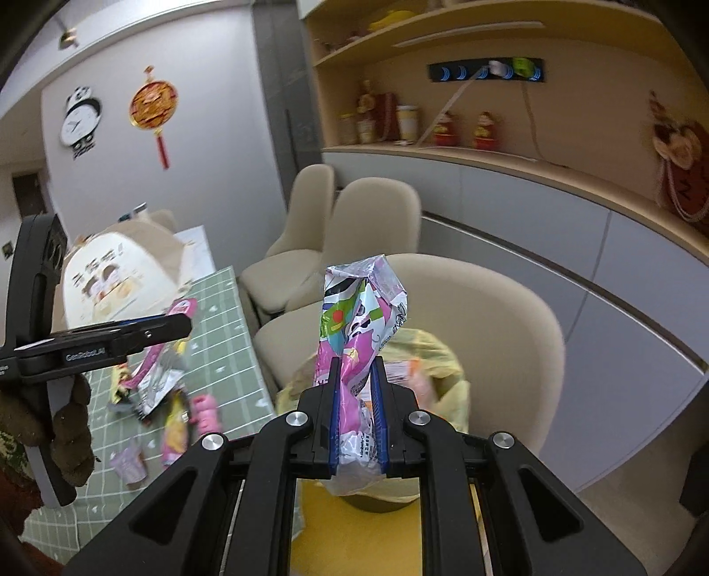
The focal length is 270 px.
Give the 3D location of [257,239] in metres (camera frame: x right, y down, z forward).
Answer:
(-0.817, -0.491, 2.143)

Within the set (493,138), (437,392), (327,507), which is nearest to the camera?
(437,392)

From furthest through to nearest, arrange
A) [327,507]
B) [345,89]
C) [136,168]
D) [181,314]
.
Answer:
1. [136,168]
2. [345,89]
3. [327,507]
4. [181,314]

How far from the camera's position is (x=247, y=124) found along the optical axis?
1.649 metres

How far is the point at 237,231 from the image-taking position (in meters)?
2.019

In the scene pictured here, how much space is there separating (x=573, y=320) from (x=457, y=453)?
2.267 ft

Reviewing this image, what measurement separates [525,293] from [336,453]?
0.327 meters

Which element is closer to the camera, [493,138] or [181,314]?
[181,314]

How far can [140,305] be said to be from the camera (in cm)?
53.5

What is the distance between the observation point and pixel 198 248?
86.6 cm

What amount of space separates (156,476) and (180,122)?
211.9cm

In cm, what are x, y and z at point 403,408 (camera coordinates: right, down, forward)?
(1.6, 3.7, 8.4)

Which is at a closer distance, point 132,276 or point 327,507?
point 327,507

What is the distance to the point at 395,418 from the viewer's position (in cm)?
7.9

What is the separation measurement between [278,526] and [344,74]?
5.096 feet

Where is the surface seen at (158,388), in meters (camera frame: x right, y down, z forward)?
(-0.282, 0.129, 0.302)

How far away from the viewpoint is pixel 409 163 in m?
0.811

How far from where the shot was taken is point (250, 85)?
1.488m

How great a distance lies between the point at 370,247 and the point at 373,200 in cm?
14.8

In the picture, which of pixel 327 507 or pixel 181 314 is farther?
pixel 327 507

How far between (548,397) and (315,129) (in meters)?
1.465

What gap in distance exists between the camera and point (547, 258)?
21.40 inches

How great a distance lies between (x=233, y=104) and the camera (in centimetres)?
150.7
